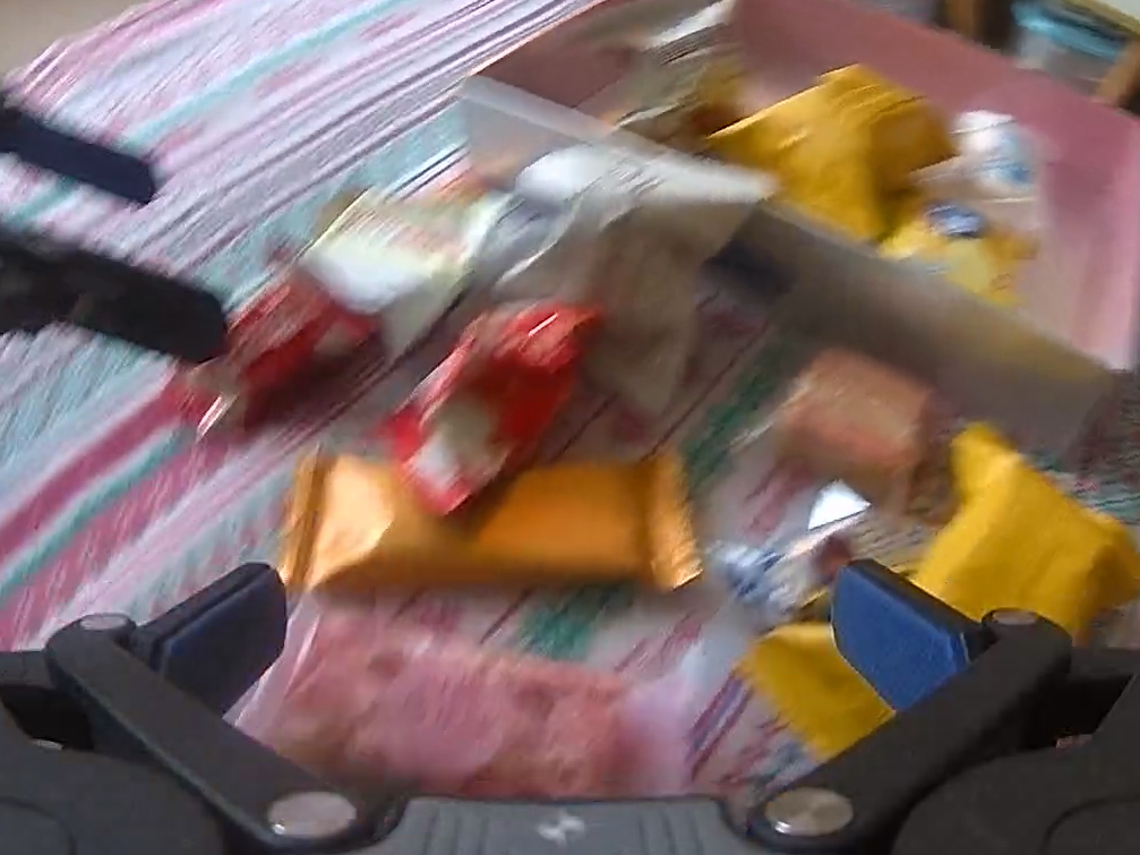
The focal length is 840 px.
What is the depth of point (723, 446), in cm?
24.5
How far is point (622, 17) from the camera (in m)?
0.31
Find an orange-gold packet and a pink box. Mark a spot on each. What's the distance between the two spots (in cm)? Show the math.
Orange-gold packet: at (562, 522), depth ≈ 21.4 cm
Pink box: at (1033, 368), depth ≈ 22.3 cm
Gap in the image plane ≈ 14.6 cm
Depth gap = 22.3 − 21.4 = 0.9 cm
Total distance = √(gap in the image plane² + depth gap²) = √(14.6² + 0.9²) = 14.6 cm
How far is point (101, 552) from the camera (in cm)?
21.8
